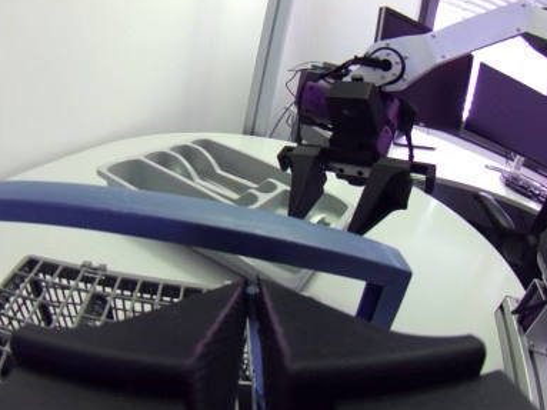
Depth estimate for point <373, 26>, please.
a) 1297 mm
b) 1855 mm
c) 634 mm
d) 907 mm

b)

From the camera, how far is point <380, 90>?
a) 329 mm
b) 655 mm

a)

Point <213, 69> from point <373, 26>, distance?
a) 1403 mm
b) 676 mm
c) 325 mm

a)

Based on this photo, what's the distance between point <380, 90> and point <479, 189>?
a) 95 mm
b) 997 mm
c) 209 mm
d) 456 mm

b)

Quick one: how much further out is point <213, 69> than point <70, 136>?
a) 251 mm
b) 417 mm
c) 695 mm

b)

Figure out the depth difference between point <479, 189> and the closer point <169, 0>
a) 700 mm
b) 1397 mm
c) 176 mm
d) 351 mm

d)

